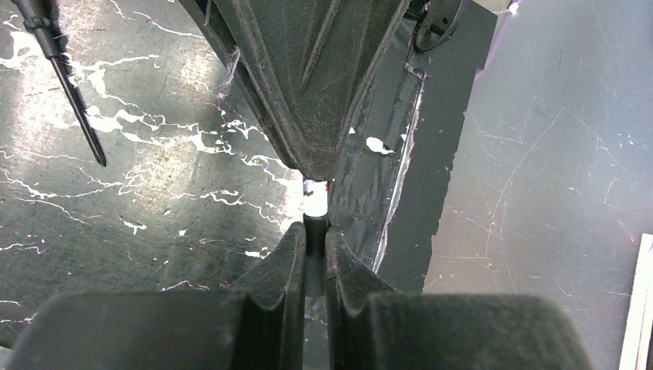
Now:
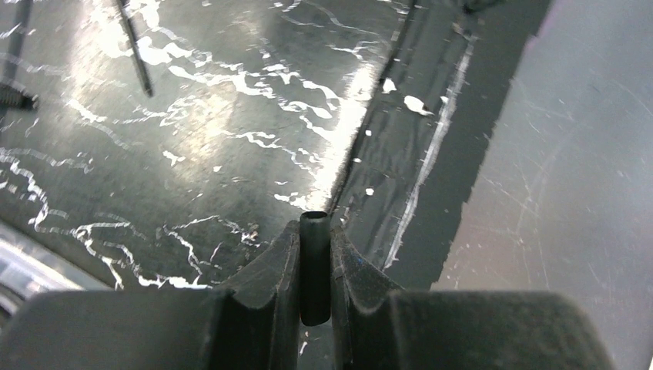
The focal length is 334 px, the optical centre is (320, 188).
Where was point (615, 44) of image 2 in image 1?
[552, 70]
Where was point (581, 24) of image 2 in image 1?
[521, 54]
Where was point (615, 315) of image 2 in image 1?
[583, 322]
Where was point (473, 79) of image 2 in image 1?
[428, 115]
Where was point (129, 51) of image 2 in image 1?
[78, 120]
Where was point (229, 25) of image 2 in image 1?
[182, 85]
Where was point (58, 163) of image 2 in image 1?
[6, 247]
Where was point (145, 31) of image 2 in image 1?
[94, 99]
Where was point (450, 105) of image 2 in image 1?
[409, 142]
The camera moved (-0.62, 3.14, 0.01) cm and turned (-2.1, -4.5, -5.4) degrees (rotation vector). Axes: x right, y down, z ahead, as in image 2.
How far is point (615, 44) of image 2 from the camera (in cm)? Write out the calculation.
Match in image 1: (552, 70)
Lens distortion: small
Without the rotation = (552, 70) rotated by (2.1, 4.5, 5.4) degrees = (608, 74)
Parallax in y = 74 − 44 = 30 px
Pixels from centre = 74 − 188 = -114 px
Depth = (focal length × move down − pixels from centre × move ahead) ÷ parallax = (334 × 3.14 − (-114) × 0.01) ÷ 30 = (1048.76 − (-1.14)) ÷ 30 = 1049.9 ÷ 30 = 35.0 cm
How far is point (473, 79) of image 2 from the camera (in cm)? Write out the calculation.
Match in image 1: (428, 115)
Lens distortion: small
Without the rotation = (428, 115) rotated by (2.1, 4.5, 5.4) degrees = (466, 112)
Parallax in y = 112 − 79 = 33 px
Pixels from centre = 112 − 188 = -76 px
Depth = (focal length × move down − pixels from centre × move ahead) ÷ parallax = (334 × 3.14 − (-76) × 0.01) ÷ 33 = (1048.76 − (-0.76)) ÷ 33 = 1049.52 ÷ 33 = 31.8 cm
